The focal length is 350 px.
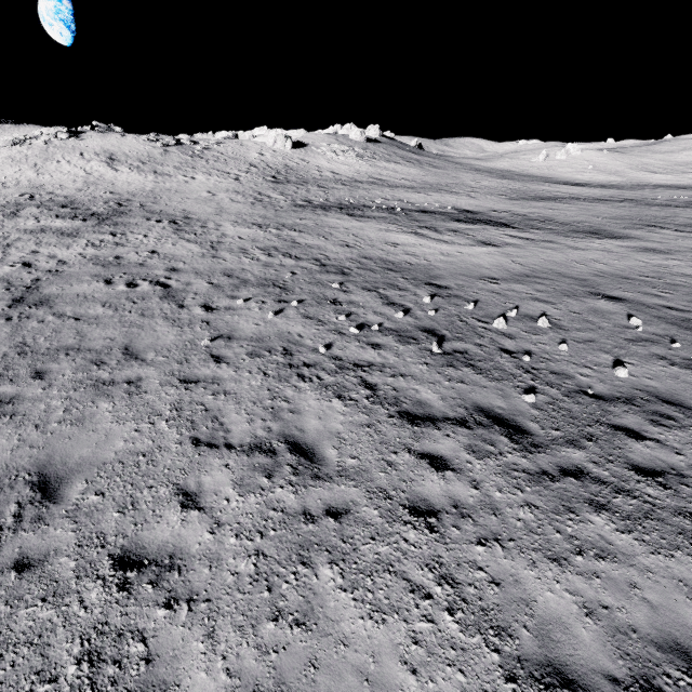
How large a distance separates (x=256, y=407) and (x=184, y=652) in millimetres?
4099

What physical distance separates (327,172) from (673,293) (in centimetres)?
4229

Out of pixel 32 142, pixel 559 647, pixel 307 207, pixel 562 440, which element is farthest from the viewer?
pixel 32 142

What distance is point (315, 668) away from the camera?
3678 millimetres

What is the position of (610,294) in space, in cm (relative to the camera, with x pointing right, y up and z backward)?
(1033, 201, -1352)

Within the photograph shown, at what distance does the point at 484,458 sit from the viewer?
620 cm

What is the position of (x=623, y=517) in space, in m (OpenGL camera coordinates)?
(4.21, -2.60, -5.25)

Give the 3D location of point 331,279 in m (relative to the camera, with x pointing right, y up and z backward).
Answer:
(-0.60, 2.73, -14.20)

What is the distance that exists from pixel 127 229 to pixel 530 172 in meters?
79.0

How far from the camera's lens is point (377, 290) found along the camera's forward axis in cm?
1332

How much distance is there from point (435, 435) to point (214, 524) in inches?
161

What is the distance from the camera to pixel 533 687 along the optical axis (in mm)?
3576

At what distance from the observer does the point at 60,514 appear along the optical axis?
516 cm

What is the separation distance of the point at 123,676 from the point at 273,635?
5.02ft

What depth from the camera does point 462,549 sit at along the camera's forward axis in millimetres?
4789

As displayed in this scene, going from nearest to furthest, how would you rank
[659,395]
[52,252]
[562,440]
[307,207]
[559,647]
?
[559,647] → [562,440] → [659,395] → [52,252] → [307,207]

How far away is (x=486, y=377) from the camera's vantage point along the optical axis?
841 centimetres

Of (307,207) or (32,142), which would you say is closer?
(307,207)

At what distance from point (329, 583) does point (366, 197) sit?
36.0 metres

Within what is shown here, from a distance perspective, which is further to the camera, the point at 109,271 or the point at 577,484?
the point at 109,271

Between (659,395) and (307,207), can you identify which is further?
(307,207)

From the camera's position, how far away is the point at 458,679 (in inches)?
142

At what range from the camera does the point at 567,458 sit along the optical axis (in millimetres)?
6238
